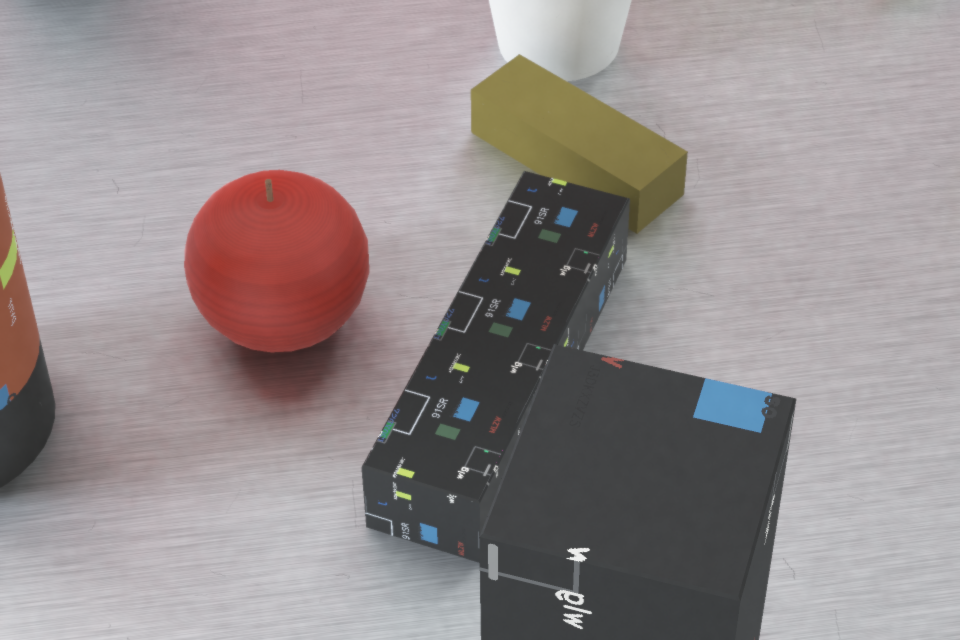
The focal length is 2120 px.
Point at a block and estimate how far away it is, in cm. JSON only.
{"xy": [577, 138], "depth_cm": 92.1}
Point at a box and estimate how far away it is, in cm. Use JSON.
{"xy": [493, 361], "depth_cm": 81.7}
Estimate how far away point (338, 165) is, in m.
0.95
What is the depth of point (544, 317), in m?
0.83
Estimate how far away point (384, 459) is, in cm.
78.5
